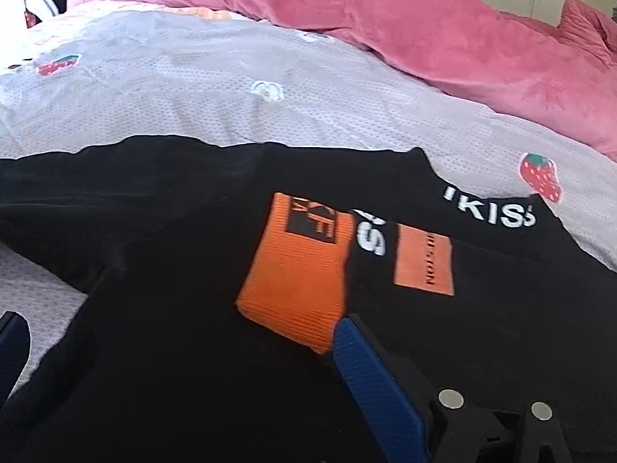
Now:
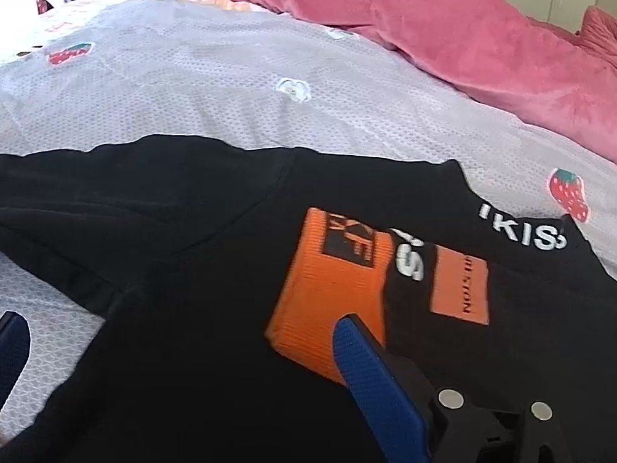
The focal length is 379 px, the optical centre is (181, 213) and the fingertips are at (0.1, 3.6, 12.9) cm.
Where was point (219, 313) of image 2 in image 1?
[192, 285]
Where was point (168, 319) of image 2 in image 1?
[146, 291]
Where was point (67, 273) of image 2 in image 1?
[57, 256]
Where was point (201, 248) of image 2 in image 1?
[176, 230]
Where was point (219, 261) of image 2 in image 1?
[192, 241]
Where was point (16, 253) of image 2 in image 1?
[13, 239]
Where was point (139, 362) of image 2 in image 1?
[120, 327]
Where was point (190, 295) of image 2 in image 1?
[165, 270]
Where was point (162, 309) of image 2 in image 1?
[140, 282]
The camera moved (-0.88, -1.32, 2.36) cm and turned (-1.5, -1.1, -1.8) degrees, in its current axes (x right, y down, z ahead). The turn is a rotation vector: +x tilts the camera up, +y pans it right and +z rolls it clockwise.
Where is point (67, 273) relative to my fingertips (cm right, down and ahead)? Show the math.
Match in image 1: (57, 256)
Lens distortion: small
With the camera's turn undone = (57, 256) rotated by (1.5, 1.1, 1.8) degrees = (64, 242)
Shift in y = 242 - 273 = -31 px
Pixels from centre = 242 - 213 = 29 px
Depth = (focal length * move down - pixels from centre * move ahead) / shift = (379 * (-1.32) - 29 * 2.36) / (-31) = (-500.28 - 68.44) / (-31) = -568.72 / (-31) = 18.3 cm
Right of the camera: about -5.7 cm
Down from the camera: about 3.1 cm
From the fingertips = (right, down, depth) - fingertips = (-5.7, 3.1, 18.3) - (0.1, 3.6, 12.9) = (-5.8, -0.5, 5.4) cm
Is that point where the fingertips would close? no
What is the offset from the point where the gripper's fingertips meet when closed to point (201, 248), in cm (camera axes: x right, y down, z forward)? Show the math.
Match in image 1: (176, 230)
Lens distortion: small
With the camera's turn undone = (176, 230) rotated by (1.5, 1.1, 1.8) degrees = (183, 220)
Shift in y = 220 - 248 = -28 px
Pixels from centre = 220 - 213 = 7 px
Depth = (focal length * move down - pixels from centre * move ahead) / shift = (379 * (-1.32) - 7 * 2.36) / (-28) = (-500.28 - 16.52) / (-28) = -516.8 / (-28) = 18.5 cm
Right of the camera = (x - centre x) * depth / focal length = (201 - 181) * 18.5 / 379 = 1.0 cm
Down from the camera = (y - centre y) * depth / focal length = (248 - 213) * 18.5 / 379 = 1.7 cm
From the fingertips = (right, down, depth) - fingertips = (1.0, 1.7, 18.5) - (0.1, 3.6, 12.9) = (0.9, -1.9, 5.6) cm
Is that point where the fingertips would close? no
